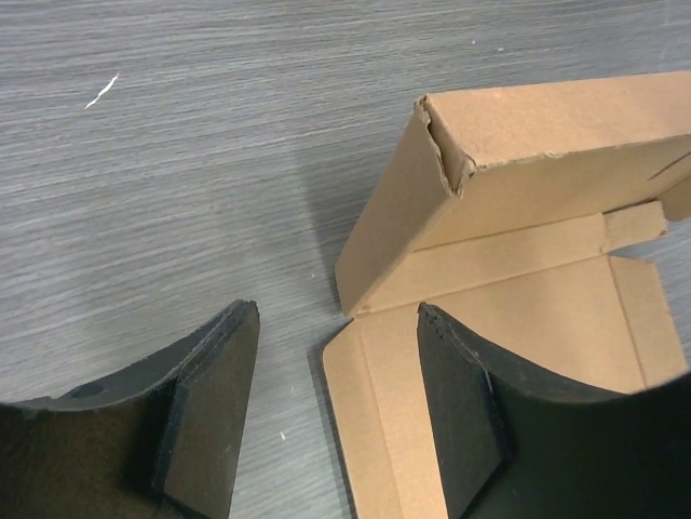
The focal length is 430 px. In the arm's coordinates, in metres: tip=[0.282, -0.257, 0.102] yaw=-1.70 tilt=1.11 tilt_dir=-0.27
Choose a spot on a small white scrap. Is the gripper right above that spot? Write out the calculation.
Small white scrap: pixel (116, 76)
Spot straight below the gripper: (296, 327)
Gap right in the image ≈ -0.099 m
Gap up in the image ≈ 0.129 m
Image right, in the arm's axes = (cos(yaw), sin(yaw)) = (cos(-1.70), sin(-1.70)) = (-0.129, -0.992)
Image up, in the arm's axes = (-sin(yaw), cos(yaw)) = (0.992, -0.129)
Move = gap right × image right + gap up × image up = -0.099 × (-0.129, -0.992) + 0.129 × (0.992, -0.129) = (0.141, 0.082) m
Target = tip + move = (0.282, -0.257) + (0.141, 0.082) = (0.423, -0.175) m
Length of the move = √(0.141² + 0.082²) = 0.163 m
Lined up (within 0.02 m)? 0.163 ≥ 0.02, so no
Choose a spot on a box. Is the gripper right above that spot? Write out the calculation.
Box: pixel (464, 249)
Spot straight below the gripper: (296, 327)
Gap right in the image ≈ 0.104 m
Gap up in the image ≈ 0.049 m
Image right, in the arm's axes = (cos(yaw), sin(yaw)) = (cos(-1.70), sin(-1.70)) = (-0.129, -0.992)
Image up, in the arm's axes = (-sin(yaw), cos(yaw)) = (0.992, -0.129)
Move = gap right × image right + gap up × image up = 0.104 × (-0.129, -0.992) + 0.049 × (0.992, -0.129) = (0.035, -0.109) m
Target = tip + move = (0.282, -0.257) + (0.035, -0.109) = (0.317, -0.366) m
Length of the move = √(0.035² + (-0.109)²) = 0.114 m
Lined up (within 0.02 m)? 0.114 ≥ 0.02, so no
